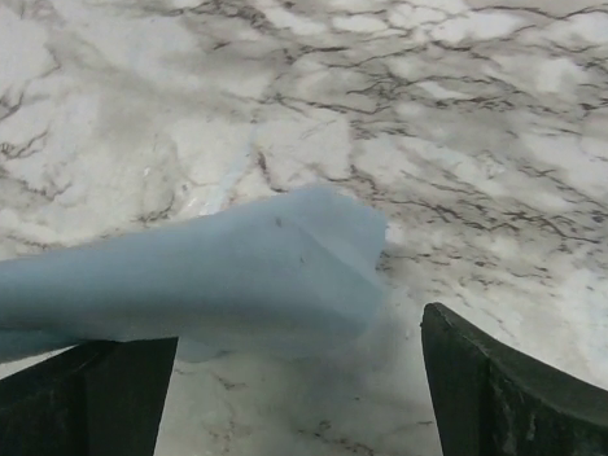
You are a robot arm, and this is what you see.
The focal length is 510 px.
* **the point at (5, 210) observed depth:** 23.6 cm
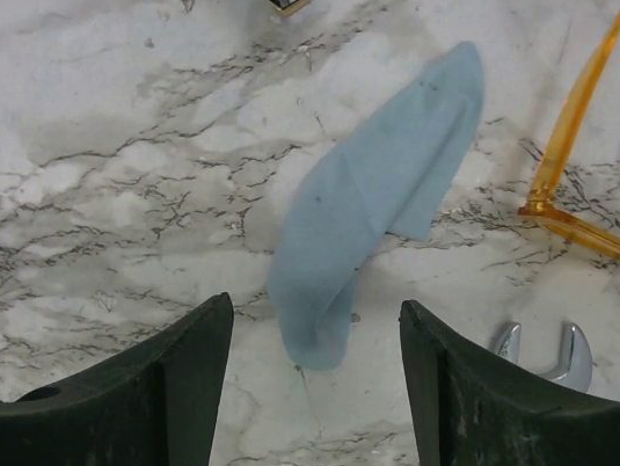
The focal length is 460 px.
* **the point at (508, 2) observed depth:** 21.1 cm
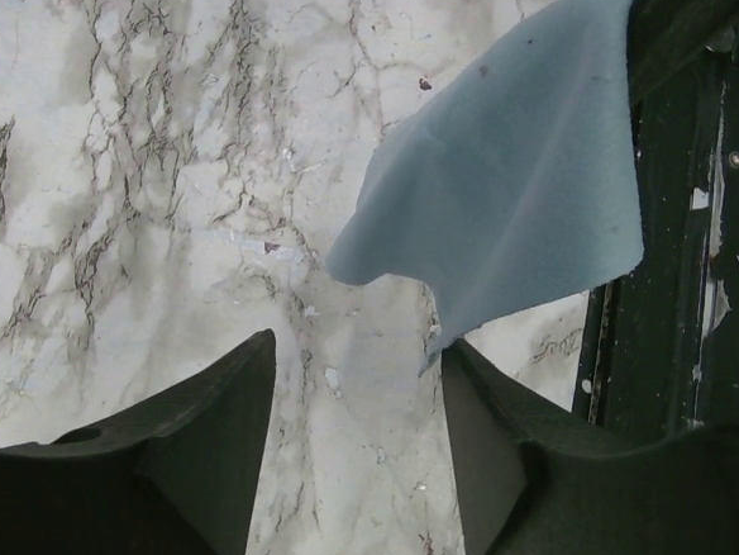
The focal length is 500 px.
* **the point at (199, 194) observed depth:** 30.5 cm
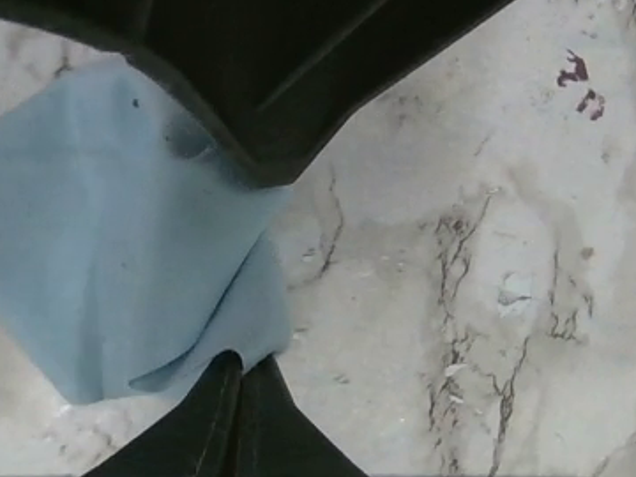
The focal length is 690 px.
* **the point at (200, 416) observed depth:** 10.0 cm
